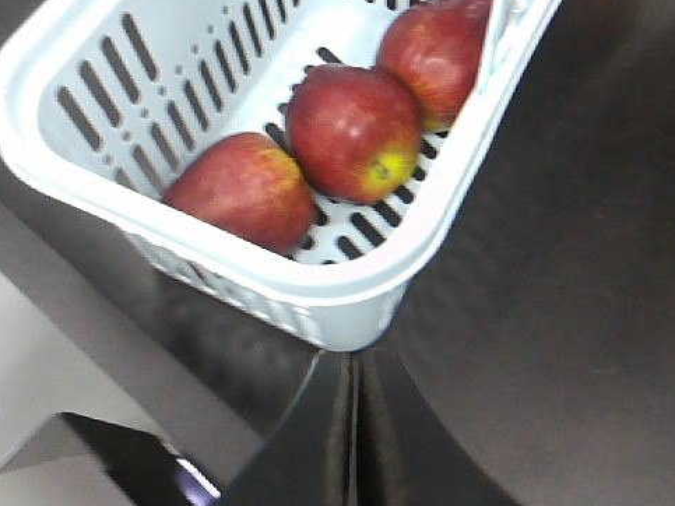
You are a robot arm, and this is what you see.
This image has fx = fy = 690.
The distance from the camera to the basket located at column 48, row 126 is two hundred ninety-two millimetres.
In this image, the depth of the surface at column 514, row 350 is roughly three hundred fifty-four millimetres.
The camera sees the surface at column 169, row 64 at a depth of three hundred seventy-two millimetres.
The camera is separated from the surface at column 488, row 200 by three hundred ninety-five millimetres.
